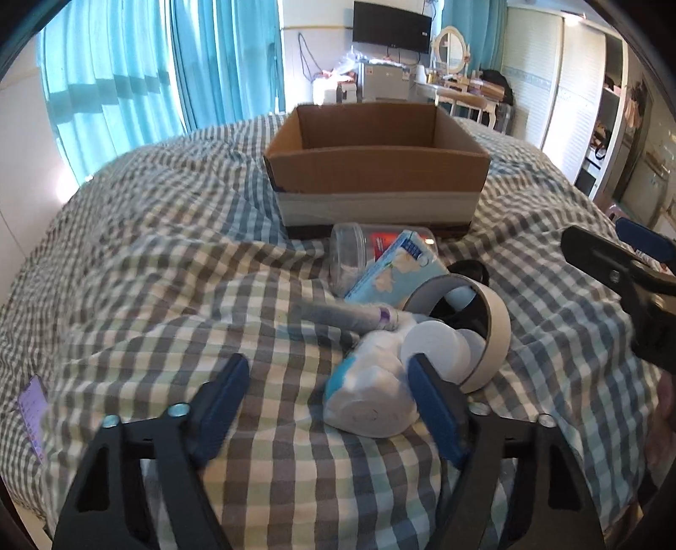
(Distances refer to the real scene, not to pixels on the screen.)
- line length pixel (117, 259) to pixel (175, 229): 6.4 cm
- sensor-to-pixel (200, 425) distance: 6.3 cm
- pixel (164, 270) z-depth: 15.9 cm
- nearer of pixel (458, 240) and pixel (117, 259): pixel (117, 259)
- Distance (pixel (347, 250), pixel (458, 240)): 14.5 cm
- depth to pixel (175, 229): 20.6 cm
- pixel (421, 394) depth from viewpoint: 9.2 cm
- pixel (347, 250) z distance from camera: 21.1 cm
